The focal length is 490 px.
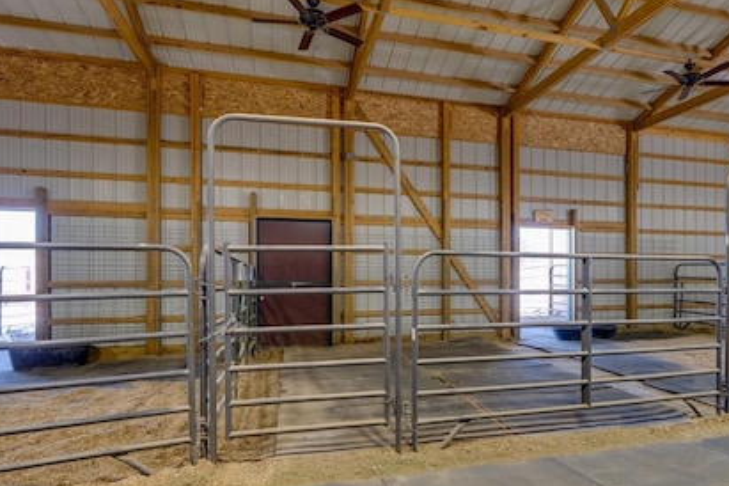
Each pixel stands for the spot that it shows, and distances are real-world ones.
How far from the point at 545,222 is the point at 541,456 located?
22.1 feet

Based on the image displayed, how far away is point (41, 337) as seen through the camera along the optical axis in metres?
7.33

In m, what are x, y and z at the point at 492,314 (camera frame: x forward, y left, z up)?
(8.27, -2.28, -1.27)

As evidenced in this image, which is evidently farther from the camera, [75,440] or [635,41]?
[635,41]

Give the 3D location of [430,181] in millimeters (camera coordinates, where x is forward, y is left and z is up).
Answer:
(8507, -1196, 1050)

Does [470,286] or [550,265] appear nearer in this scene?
[470,286]

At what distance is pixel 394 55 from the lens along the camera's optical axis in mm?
7748

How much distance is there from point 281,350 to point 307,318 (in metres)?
0.86

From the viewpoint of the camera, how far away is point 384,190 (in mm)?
8435

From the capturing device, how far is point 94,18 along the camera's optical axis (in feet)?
23.2

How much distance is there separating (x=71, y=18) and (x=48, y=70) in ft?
3.27

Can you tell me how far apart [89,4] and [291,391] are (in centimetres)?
560

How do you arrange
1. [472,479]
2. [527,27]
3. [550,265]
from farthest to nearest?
1. [550,265]
2. [527,27]
3. [472,479]

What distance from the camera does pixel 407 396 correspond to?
407cm

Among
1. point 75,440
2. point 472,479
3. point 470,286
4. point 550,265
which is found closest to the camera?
point 472,479

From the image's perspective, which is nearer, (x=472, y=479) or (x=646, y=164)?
(x=472, y=479)

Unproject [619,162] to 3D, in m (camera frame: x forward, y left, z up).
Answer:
(9.21, -5.10, 1.60)

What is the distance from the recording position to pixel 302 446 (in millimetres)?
3025

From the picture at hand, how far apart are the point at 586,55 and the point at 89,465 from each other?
288 inches

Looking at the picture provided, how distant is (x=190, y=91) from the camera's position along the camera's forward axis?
791 centimetres

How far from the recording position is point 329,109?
27.2 feet

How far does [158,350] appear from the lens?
766 centimetres

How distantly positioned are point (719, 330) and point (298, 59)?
664cm
